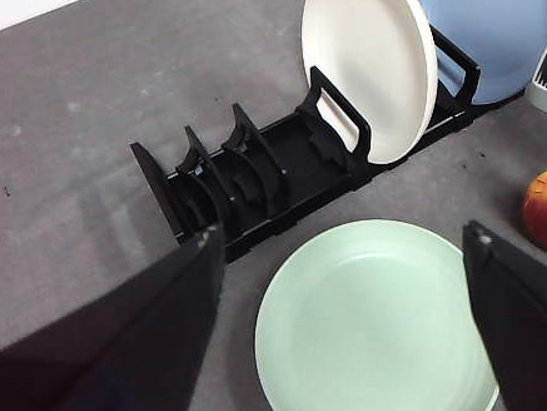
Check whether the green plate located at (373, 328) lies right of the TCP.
Yes.
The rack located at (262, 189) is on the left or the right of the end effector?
Left.
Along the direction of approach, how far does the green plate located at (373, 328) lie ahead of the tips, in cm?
Approx. 27.7 cm.
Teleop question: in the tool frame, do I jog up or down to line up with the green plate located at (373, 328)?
Down.
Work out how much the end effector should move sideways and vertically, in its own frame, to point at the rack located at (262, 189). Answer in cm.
8.1 cm left and 17.9 cm down.
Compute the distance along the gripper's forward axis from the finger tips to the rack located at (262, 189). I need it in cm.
Approx. 38.4 cm.
